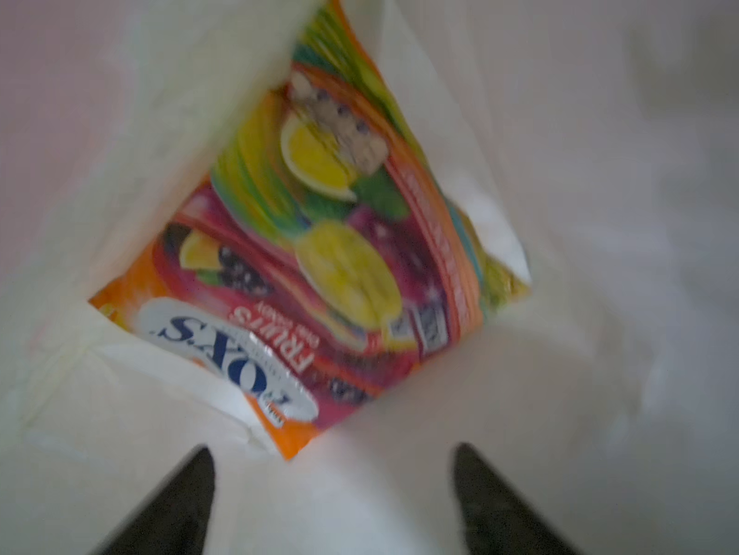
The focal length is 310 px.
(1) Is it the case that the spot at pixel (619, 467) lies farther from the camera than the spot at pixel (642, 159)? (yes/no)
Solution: no
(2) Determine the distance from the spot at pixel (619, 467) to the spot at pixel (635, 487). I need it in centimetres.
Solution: 0.6 centimeters
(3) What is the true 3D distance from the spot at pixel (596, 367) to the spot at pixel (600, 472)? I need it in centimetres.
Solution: 3.6 centimeters
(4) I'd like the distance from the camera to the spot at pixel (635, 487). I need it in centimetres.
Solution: 11.8 centimeters
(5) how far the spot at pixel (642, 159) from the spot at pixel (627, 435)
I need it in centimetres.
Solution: 11.7 centimeters
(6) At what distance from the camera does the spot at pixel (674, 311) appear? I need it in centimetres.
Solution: 13.2 centimeters
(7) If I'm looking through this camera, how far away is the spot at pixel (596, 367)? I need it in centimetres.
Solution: 13.6 centimeters
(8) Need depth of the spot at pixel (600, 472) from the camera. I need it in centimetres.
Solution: 12.3 centimeters
